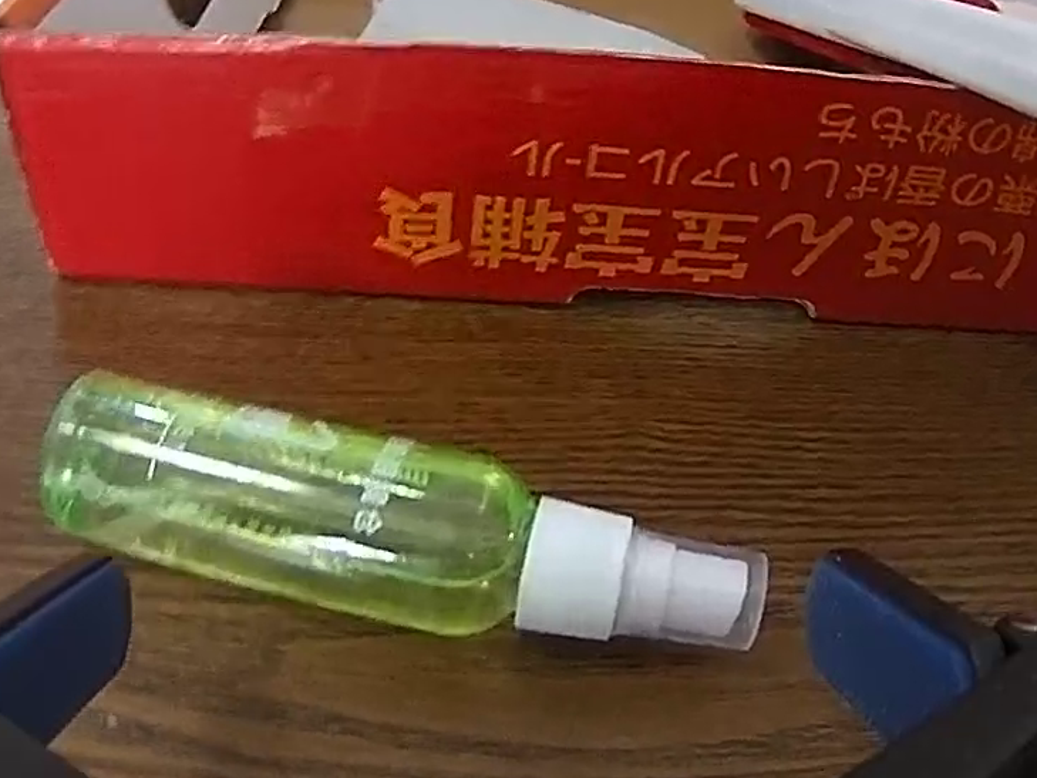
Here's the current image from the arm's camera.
> Does the green bottle measure less than 2 cm from side to side?
No.
> Pick the nearer of the white nozzle at (599, 579) and the red cardboard box.
The white nozzle.
